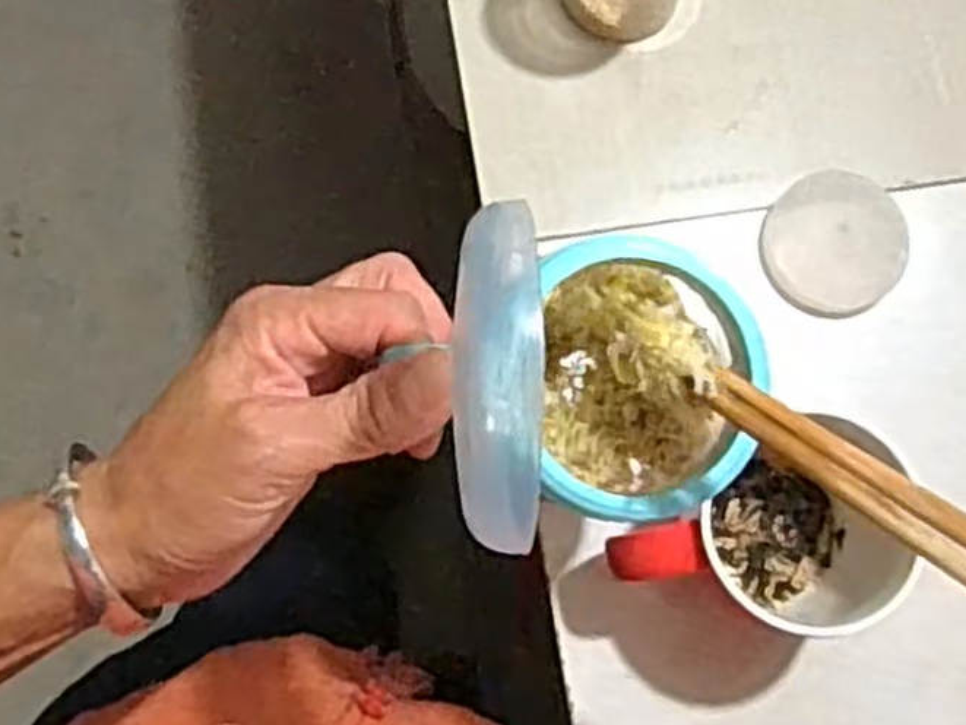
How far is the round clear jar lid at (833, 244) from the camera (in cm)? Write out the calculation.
Endpoints: (757, 242), (910, 242)
Real span ≈ 6.8 cm
Span in the image = 910 - 757 = 153 px
Focal length ≈ 1080 px
Distance from the camera = focal length * real span / span in the image = 1080 * 6.8 / 153 = 48.0 cm
